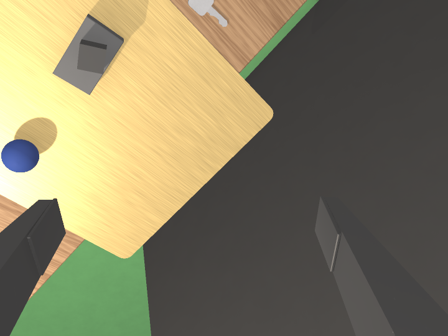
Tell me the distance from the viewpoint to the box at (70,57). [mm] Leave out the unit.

393

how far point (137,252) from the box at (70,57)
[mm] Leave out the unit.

1305

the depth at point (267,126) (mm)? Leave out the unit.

1045

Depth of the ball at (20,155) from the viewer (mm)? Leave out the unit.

416

